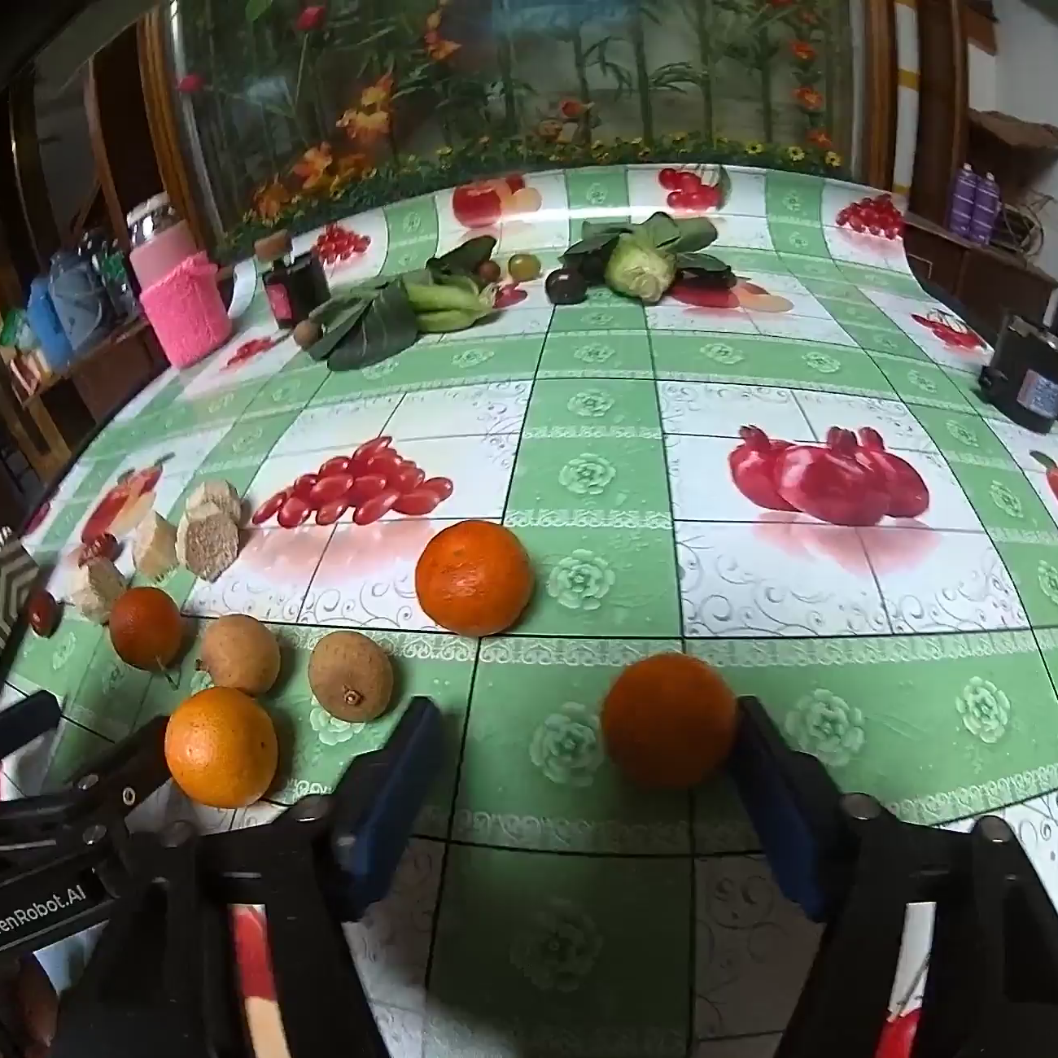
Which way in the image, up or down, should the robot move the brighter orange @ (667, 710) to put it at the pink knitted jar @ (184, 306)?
Up
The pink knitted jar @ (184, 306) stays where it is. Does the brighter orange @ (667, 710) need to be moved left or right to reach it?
Left
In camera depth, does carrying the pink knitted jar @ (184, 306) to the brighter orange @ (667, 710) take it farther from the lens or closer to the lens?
Closer
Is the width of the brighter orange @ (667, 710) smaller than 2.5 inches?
Yes
